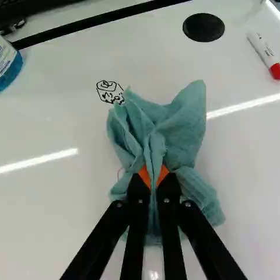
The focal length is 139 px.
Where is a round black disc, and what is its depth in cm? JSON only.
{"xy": [203, 27], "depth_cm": 29.6}
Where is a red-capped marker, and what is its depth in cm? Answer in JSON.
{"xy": [268, 56], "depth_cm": 25.1}
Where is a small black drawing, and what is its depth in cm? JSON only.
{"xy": [110, 91], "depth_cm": 26.9}
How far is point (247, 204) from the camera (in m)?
0.199
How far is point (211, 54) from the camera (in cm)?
27.8
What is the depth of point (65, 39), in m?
0.317
